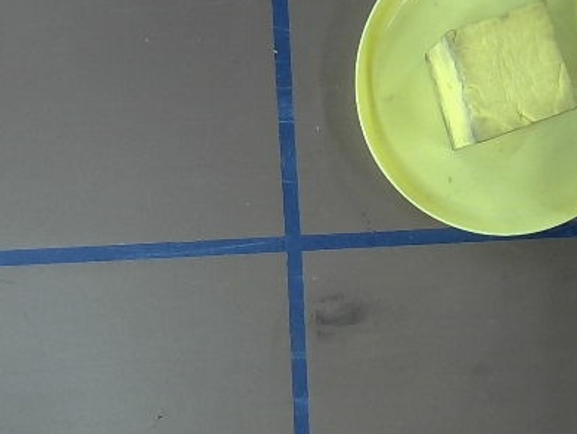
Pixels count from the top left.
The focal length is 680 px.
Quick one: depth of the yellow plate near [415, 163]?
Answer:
Maybe 17.0 in.
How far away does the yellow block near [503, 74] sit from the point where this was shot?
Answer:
It's 14.7 in away.
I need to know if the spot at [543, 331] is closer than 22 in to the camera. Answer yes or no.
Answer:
Yes
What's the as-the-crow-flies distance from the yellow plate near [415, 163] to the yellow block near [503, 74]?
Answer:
About 3.2 in apart.
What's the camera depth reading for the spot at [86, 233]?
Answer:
The depth is 17.4 in.
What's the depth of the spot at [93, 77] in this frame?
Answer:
Depth: 17.2 in.
